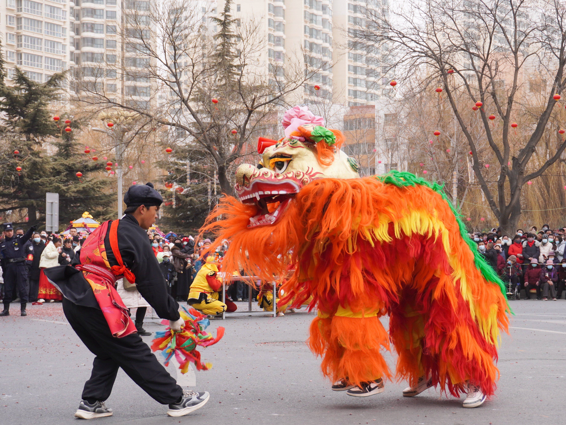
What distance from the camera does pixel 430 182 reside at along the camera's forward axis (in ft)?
17.4

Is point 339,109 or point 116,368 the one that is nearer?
point 116,368

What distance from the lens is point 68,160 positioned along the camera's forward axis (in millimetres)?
31416

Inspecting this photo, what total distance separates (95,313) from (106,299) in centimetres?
12

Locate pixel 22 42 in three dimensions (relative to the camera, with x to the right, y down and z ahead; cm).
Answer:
(-2679, -1741, 6811)

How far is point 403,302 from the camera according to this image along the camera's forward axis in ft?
17.0

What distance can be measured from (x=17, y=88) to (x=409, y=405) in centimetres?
3020

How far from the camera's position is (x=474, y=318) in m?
4.93

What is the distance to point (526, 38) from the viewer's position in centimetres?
1816

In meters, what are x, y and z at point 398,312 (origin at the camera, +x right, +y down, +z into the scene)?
(0.91, 0.79, 5.22)

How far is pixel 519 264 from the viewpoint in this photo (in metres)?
17.2

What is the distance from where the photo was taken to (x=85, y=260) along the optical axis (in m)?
4.45

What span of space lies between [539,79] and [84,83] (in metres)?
18.8

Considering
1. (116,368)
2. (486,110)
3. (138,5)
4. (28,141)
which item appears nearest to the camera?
(116,368)

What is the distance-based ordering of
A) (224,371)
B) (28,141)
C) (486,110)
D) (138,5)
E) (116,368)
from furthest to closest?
1. (28,141)
2. (486,110)
3. (138,5)
4. (224,371)
5. (116,368)

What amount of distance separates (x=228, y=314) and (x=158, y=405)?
7.72 metres

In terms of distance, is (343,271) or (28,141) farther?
(28,141)

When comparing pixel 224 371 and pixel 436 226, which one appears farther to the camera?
pixel 224 371

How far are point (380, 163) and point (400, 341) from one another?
89.0 feet

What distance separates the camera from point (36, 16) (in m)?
68.4

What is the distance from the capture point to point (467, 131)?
19.7 meters

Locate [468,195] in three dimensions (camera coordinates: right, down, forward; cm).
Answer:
(856, -78, 3058)

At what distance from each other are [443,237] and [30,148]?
2903 centimetres
